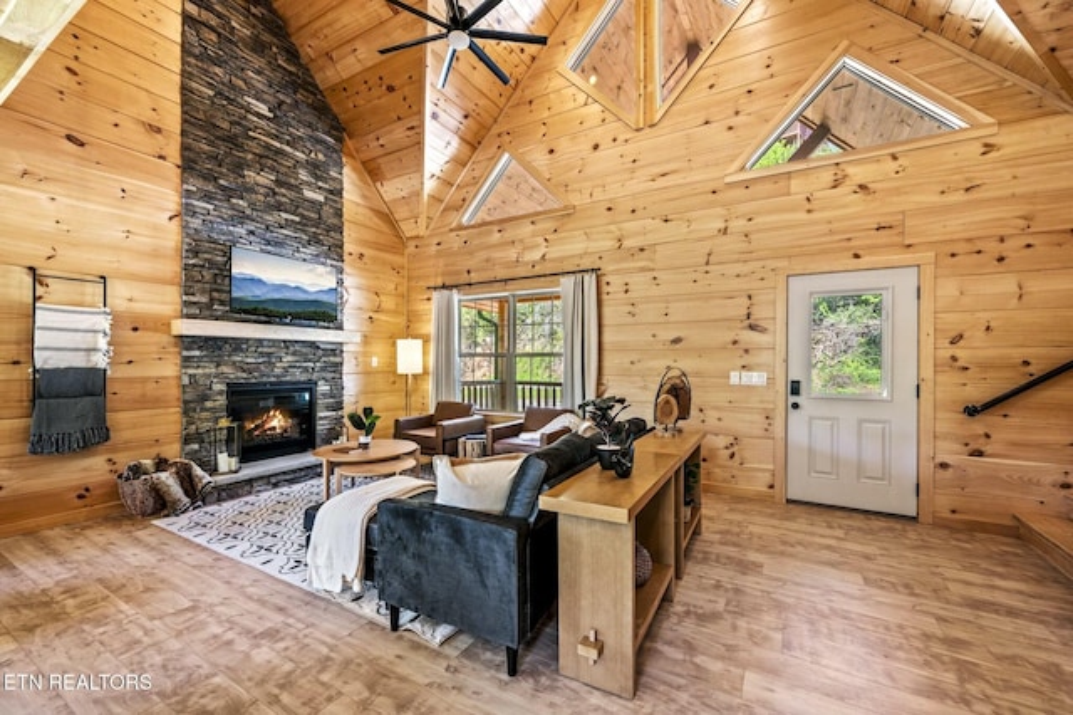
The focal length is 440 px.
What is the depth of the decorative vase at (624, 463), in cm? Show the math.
Edge pixels: (624, 446), (622, 478)
Physical size ≈ 14.8 cm
Apparent size = √((624 - 622)² + (478 - 446)²) = 32 px
Distance from the camera = focal length × physical size / apparent size = 440 × 14.8 / 32 = 203.5 cm
